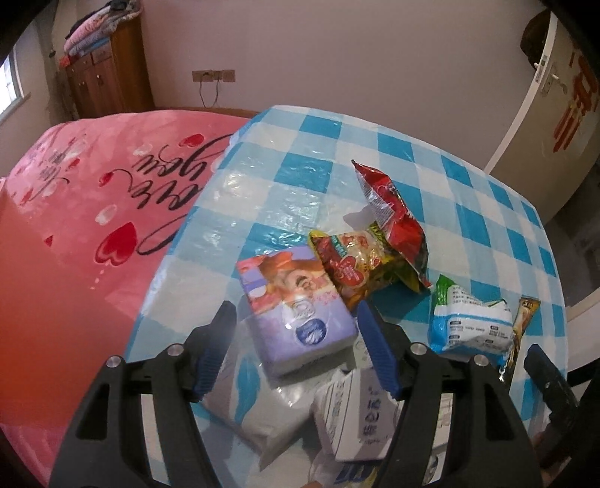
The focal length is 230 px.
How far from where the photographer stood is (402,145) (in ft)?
0.99

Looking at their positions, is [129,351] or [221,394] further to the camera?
[129,351]

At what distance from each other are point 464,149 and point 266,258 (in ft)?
5.03

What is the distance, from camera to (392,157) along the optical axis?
0.916ft

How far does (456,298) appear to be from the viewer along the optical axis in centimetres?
15.5

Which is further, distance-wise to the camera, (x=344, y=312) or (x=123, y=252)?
(x=123, y=252)

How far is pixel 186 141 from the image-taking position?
434 millimetres

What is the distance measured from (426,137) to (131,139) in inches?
56.90

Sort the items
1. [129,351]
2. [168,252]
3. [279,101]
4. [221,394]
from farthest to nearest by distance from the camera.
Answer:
[279,101] → [168,252] → [129,351] → [221,394]

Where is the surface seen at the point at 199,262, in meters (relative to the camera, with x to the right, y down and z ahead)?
(-0.080, 0.014, 0.178)

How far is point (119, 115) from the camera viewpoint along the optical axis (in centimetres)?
52.9

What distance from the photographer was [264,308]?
12.1 centimetres

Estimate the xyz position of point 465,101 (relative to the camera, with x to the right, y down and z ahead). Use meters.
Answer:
(0.940, -0.795, 0.824)

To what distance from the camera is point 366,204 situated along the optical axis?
22.8 cm

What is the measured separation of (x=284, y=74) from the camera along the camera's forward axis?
1.07 m

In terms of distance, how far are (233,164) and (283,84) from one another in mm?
1249

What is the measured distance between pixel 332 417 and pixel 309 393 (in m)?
0.03

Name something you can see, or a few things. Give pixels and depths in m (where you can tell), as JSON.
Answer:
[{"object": "purple tissue pack", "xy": [296, 308], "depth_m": 0.121}, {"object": "white carton", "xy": [353, 413], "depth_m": 0.088}, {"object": "pink blanket", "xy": [83, 210]}, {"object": "red snack bag", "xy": [390, 214], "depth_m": 0.171}]
